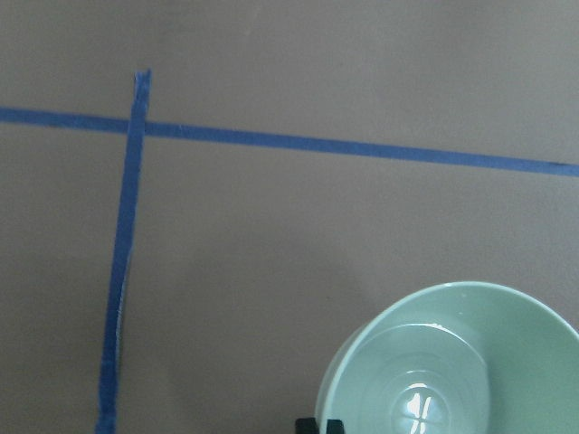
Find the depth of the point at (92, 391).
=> 218 mm
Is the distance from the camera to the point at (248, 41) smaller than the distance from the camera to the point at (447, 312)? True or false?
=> false
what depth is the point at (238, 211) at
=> 261 mm
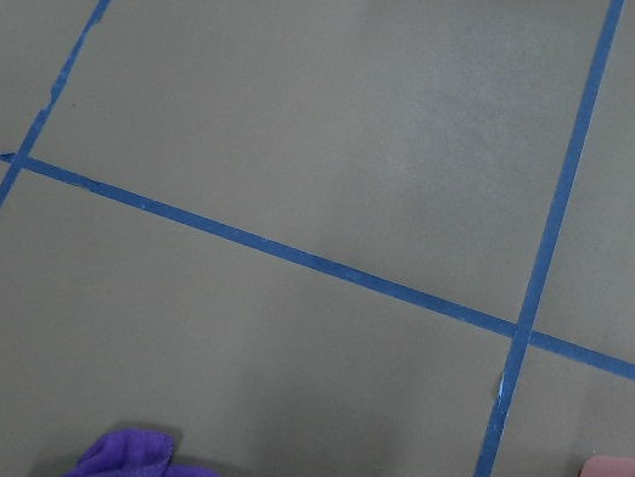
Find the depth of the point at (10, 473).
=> 391 mm
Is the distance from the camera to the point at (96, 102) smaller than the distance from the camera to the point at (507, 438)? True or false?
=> false
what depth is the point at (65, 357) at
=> 406 mm
